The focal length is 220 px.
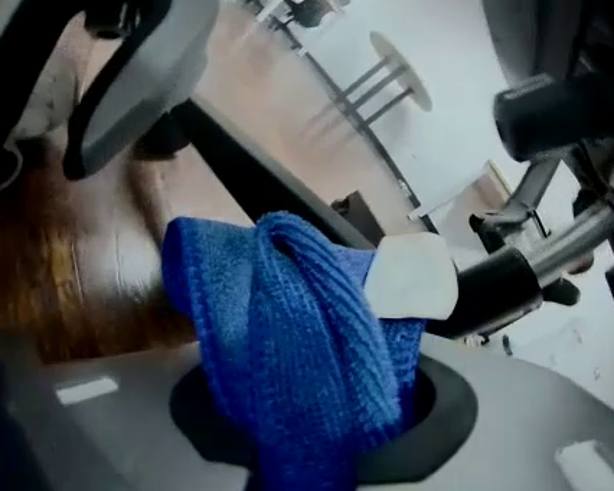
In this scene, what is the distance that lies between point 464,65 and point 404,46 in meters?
0.76

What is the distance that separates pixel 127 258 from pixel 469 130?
2.80 m

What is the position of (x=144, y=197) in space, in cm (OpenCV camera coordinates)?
(-17.9, -4.7, 20.8)

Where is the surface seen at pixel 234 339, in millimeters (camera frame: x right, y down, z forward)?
(-22, 29, 64)

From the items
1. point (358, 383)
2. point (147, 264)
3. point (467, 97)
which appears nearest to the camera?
point (358, 383)

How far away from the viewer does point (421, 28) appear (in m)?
1.61

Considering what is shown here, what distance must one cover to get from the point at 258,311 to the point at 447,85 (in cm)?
289.7

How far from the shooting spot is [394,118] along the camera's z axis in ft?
6.83

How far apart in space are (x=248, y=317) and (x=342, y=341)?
0.096ft

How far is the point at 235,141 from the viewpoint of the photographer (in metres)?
0.16

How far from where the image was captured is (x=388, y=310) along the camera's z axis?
0.06 meters

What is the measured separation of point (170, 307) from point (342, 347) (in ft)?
0.61

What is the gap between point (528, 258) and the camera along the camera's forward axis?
109 mm

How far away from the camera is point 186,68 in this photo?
6.5 centimetres

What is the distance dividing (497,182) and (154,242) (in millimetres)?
1799

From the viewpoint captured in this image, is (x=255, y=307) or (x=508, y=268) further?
(x=508, y=268)

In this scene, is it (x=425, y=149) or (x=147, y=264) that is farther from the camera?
(x=425, y=149)

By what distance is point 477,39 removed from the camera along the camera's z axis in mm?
1375

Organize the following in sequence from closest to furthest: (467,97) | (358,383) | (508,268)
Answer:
(358,383), (508,268), (467,97)

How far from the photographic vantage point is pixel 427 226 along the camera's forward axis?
217.2 centimetres

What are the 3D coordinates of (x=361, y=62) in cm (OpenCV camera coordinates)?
(61.7, -218.0, 200.7)

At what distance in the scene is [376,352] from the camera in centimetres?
6.0

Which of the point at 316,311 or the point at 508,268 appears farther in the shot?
the point at 508,268
